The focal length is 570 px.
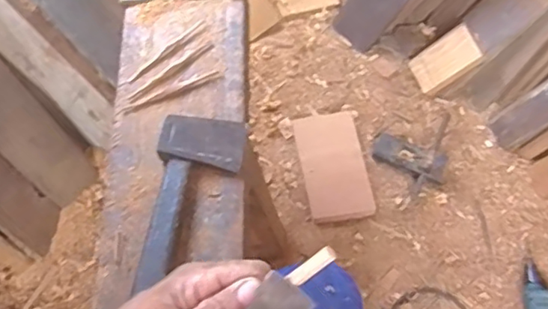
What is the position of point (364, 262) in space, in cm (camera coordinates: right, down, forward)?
(21.0, 24.8, 131.7)

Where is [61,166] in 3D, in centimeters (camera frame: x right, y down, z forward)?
(-45.2, 2.5, 121.7)

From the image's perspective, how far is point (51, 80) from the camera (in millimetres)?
1155

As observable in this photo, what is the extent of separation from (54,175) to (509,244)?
1022mm

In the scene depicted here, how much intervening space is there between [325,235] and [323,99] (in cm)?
35.6

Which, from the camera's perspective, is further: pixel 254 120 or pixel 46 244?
pixel 254 120

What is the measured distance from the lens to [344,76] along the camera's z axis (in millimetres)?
1490

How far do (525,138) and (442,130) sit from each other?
192mm

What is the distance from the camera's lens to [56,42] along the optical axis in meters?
1.224

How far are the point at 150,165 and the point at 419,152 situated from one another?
2.631 ft

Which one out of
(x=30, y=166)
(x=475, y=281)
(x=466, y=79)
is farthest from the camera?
(x=466, y=79)

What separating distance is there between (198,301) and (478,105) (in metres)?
1.282

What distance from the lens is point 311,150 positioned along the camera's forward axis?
1.410 metres

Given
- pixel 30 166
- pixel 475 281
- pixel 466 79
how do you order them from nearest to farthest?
pixel 30 166, pixel 475 281, pixel 466 79

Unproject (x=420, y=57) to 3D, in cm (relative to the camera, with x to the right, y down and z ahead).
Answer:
(37.5, -24.8, 146.4)

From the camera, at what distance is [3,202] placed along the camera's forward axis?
1.110 meters

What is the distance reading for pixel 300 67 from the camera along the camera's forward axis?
149.0cm

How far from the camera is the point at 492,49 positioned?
1374 millimetres

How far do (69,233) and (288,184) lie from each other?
508 millimetres

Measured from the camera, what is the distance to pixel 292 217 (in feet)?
4.415

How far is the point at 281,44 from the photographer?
1504mm

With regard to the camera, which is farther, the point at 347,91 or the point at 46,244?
the point at 347,91

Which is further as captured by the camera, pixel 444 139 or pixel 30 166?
pixel 444 139
